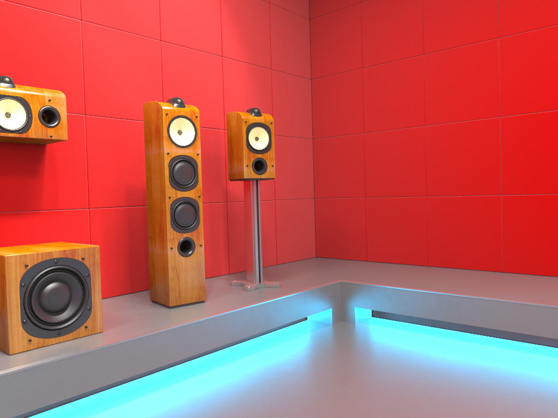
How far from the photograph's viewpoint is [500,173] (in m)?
3.10

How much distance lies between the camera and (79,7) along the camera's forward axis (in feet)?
8.37

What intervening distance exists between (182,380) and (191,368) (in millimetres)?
142

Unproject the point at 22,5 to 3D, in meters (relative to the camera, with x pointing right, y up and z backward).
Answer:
(-1.24, 0.99, -2.34)

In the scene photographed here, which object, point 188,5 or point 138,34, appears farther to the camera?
point 188,5

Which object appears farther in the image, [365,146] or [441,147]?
[365,146]

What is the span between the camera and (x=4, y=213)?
2279 mm

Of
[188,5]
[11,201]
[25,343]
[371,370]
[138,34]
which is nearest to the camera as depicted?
[25,343]

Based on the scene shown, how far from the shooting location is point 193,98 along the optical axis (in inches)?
123

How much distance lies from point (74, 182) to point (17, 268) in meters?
0.87

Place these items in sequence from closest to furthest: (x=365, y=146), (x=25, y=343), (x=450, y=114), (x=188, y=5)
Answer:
(x=25, y=343) < (x=188, y=5) < (x=450, y=114) < (x=365, y=146)

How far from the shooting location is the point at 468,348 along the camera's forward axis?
2.41 meters

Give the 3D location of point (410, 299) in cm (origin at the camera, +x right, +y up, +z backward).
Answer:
(73, -50, -268)

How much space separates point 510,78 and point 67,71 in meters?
2.60

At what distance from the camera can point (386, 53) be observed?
359 centimetres

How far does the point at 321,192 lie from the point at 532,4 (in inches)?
77.1

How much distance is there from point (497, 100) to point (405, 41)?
81 centimetres

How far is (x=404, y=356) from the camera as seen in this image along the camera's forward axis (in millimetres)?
2330

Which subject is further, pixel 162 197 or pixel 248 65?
pixel 248 65

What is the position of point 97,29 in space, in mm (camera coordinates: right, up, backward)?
(-988, 977, -2628)

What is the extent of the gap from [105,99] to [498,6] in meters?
2.48

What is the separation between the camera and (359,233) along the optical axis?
3812 millimetres

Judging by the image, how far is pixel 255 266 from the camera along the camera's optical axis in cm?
285
